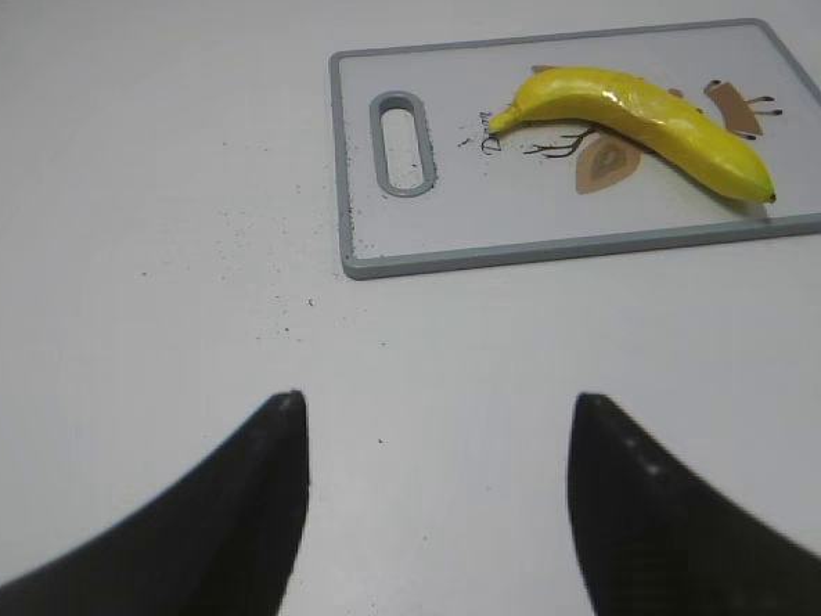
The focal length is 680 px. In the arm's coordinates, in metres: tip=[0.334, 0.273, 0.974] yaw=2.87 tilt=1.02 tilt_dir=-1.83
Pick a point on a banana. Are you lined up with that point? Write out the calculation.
Banana: at (644, 118)
Going straight down, the gripper lands: below the image
Gap right in the image ≈ 0.136 m
Gap up in the image ≈ 0.306 m
Image right, in the arm's axes = (cos(yaw), sin(yaw)) = (cos(2.87), sin(2.87)) = (-0.963, 0.268)
Image up, in the arm's axes = (-sin(yaw), cos(yaw)) = (-0.268, -0.963)
Move = gap right × image right + gap up × image up = 0.136 × (-0.963, 0.268) + 0.306 × (-0.268, -0.963) = (-0.213, -0.258) m
New position = tip + move = (0.334, 0.273) + (-0.213, -0.258) = (0.121, 0.015) m
Distance to move = √((-0.213)² + (-0.258)²) = 0.335 m
Lined up (within 0.02 m)? 0.335 ≥ 0.02, so no
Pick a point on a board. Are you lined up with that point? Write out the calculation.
Board: at (602, 245)
Going straight down, the gripper lands: below the image
Gap right in the image ≈ 0.102 m
Gap up in the image ≈ 0.219 m
Image right, in the arm's axes = (cos(yaw), sin(yaw)) = (cos(2.87), sin(2.87)) = (-0.963, 0.268)
Image up, in the arm's axes = (-sin(yaw), cos(yaw)) = (-0.268, -0.963)
Move = gap right × image right + gap up × image up = 0.102 × (-0.963, 0.268) + 0.219 × (-0.268, -0.963) = (-0.157, -0.184) m
New position = tip + move = (0.334, 0.273) + (-0.157, -0.184) = (0.177, 0.089) m
Distance to move = √((-0.157)² + (-0.184)²) = 0.242 m
Lined up (within 0.02 m)? 0.242 ≥ 0.02, so no
